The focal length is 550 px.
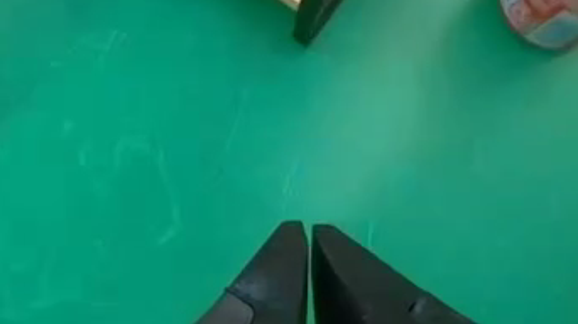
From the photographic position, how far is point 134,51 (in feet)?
0.957

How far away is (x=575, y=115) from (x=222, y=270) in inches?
8.43

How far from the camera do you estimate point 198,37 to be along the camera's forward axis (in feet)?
0.971

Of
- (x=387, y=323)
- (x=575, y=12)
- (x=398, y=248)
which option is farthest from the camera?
(x=398, y=248)

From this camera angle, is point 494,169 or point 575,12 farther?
point 494,169

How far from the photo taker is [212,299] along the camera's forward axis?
0.285 m

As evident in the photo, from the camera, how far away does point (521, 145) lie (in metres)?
0.309

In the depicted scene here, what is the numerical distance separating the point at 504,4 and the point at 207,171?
0.187m

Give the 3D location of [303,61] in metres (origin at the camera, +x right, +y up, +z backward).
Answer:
(0.007, 0.055, -0.300)

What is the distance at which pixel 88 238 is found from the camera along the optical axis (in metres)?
0.281

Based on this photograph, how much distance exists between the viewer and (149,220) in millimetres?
285

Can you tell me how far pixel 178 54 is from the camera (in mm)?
294

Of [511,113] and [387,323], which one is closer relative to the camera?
[387,323]

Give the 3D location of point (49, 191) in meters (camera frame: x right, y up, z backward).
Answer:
(-0.126, -0.015, -0.281)

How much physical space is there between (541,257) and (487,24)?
13.2cm

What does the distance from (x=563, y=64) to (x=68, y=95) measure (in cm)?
27.5

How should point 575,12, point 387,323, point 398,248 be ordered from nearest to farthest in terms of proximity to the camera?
1. point 387,323
2. point 575,12
3. point 398,248

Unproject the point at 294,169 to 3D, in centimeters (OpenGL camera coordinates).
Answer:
(0.3, -0.4, -29.5)

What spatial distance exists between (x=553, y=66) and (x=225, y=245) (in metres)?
0.209

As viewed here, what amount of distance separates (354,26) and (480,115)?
0.086 metres

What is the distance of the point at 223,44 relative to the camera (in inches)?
11.69

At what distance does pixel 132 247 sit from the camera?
28.3 cm
